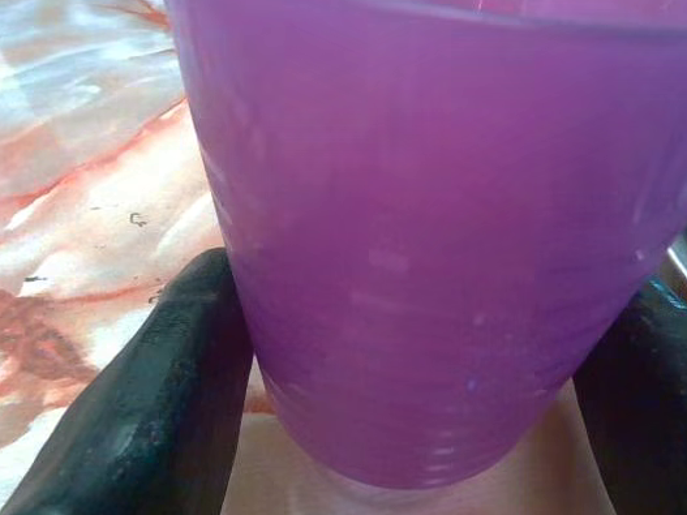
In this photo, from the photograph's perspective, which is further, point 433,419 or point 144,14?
point 144,14

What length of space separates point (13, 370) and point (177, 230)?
5.5 cm

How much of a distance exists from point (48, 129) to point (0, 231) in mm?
61

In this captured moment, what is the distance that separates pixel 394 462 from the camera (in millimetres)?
87

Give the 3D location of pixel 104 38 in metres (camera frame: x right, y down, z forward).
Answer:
(-0.120, -0.110, 0.271)

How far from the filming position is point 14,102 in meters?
0.222

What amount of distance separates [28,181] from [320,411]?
14.9 cm

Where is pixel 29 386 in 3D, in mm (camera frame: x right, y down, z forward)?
(-69, 29, 121)

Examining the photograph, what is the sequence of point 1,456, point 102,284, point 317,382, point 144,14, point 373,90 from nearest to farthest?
point 373,90, point 317,382, point 1,456, point 102,284, point 144,14

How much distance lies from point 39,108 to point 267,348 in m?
0.193

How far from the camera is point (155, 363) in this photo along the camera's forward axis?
64 mm

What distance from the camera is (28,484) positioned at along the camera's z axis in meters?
0.055

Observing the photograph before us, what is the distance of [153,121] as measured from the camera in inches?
8.11

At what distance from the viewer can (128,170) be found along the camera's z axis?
183mm

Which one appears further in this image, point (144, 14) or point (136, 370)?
point (144, 14)

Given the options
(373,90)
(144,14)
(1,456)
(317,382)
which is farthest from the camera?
(144,14)

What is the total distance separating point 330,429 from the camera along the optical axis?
84mm

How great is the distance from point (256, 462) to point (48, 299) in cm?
7.6

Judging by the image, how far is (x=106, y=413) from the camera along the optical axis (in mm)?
58

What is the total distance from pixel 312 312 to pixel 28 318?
4.14 inches

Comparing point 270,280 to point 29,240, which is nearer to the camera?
point 270,280

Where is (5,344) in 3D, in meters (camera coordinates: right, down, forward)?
(-0.080, 0.021, 0.130)

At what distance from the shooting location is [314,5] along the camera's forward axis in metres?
0.051
